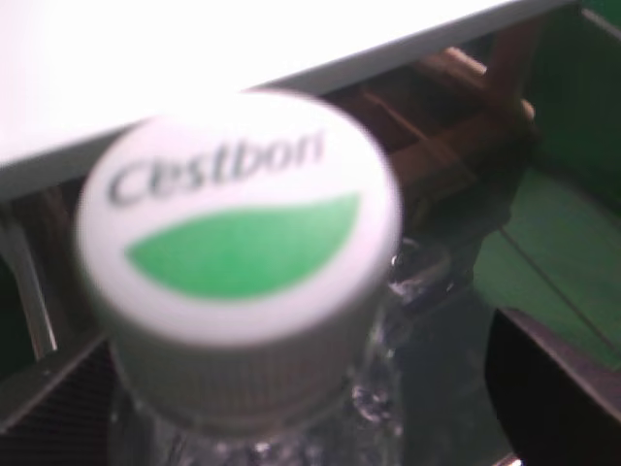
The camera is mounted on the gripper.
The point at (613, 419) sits 0.07 metres from the camera.
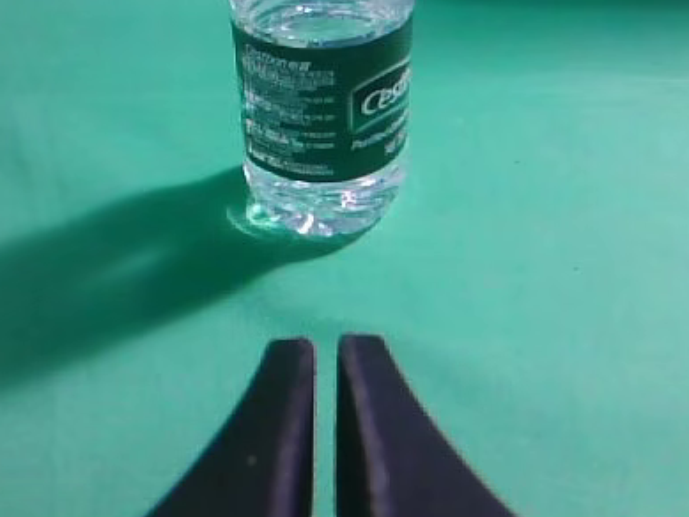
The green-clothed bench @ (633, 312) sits 0.30 metres from the camera.
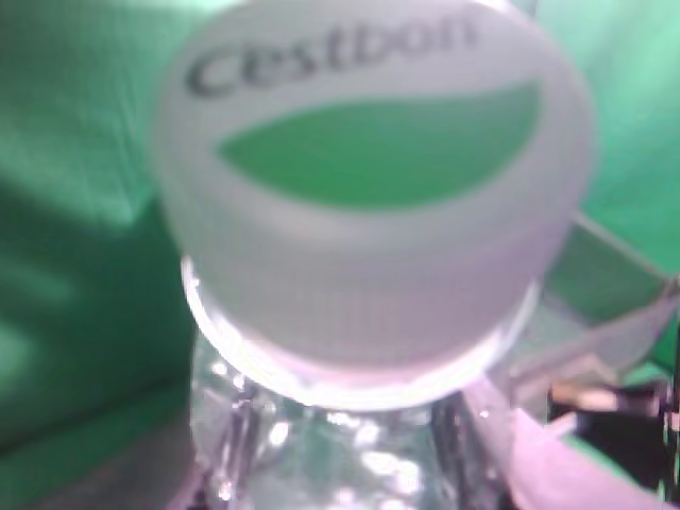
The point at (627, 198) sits 0.71 metres from the camera.
